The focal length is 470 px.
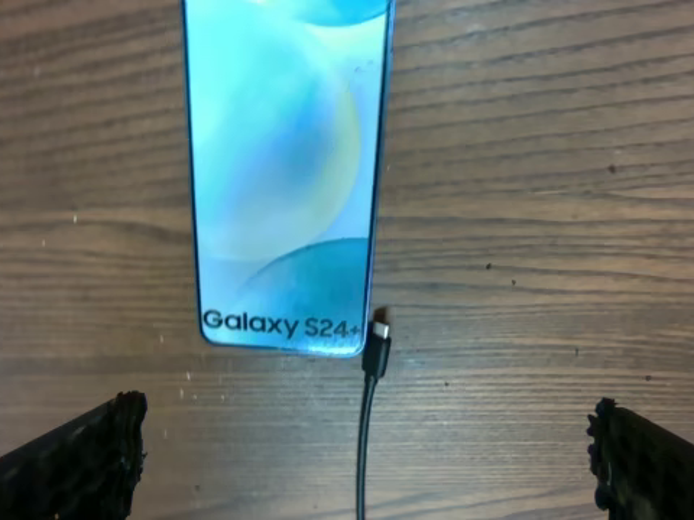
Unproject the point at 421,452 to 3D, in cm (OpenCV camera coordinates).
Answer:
(3.9, 10.1, 24.3)

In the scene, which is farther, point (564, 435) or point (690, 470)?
point (564, 435)

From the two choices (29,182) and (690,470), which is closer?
(690,470)

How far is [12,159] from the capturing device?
0.200 meters

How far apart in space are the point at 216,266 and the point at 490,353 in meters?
0.132

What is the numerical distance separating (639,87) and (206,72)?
0.165 meters

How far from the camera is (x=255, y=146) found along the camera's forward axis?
0.603 feet

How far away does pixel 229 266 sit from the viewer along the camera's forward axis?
203 millimetres

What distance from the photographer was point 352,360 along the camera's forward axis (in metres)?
0.225

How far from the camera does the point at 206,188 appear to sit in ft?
0.627

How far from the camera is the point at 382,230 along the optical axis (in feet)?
0.660

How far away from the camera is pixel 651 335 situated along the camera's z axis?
21.2 centimetres

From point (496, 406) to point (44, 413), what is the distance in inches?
9.02

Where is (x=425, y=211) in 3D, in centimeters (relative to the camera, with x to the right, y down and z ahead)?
(3.3, -2.0, 19.7)

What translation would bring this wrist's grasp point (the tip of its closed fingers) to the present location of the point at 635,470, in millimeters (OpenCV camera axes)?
(46, 3, -16)

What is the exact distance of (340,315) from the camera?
20.7 cm

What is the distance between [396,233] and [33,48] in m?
0.157

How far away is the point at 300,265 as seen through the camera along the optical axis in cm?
20.0

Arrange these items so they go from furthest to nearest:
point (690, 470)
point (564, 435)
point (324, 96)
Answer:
1. point (564, 435)
2. point (324, 96)
3. point (690, 470)

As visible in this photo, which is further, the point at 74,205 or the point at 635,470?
the point at 74,205

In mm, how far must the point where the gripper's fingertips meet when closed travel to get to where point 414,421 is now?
152

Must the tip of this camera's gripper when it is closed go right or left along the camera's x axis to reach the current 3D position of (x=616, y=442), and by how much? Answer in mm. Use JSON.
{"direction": "right", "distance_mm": 46}

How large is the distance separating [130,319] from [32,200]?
0.065m

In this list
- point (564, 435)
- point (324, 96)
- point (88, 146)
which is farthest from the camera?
point (564, 435)

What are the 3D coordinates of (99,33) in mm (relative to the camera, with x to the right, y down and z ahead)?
(-93, -85, 181)

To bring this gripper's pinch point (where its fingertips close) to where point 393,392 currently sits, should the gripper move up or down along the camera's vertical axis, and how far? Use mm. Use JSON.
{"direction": "down", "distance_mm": 31}
